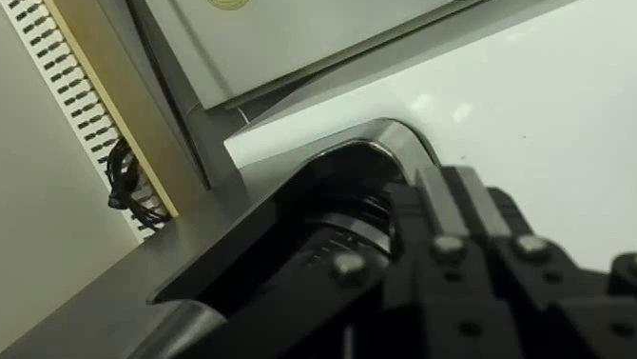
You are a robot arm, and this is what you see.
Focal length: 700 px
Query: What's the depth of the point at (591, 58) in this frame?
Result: About 0.414 m
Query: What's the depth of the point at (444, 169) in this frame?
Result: About 0.169 m
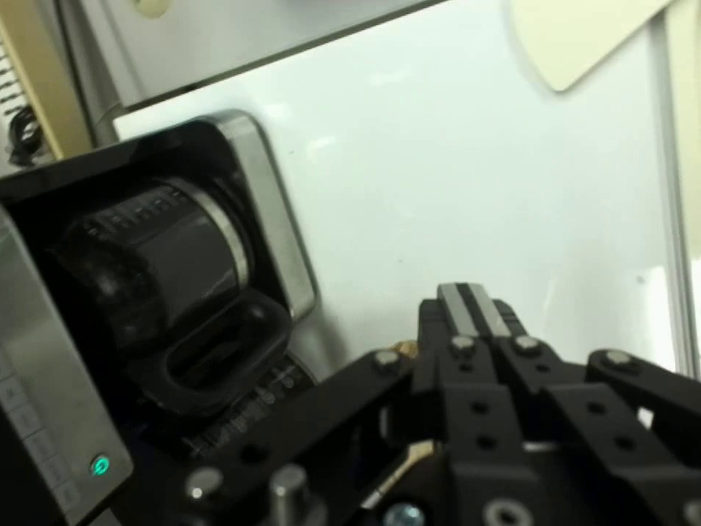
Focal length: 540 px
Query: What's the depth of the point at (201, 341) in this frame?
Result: About 0.395 m
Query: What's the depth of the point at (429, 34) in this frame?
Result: About 0.370 m
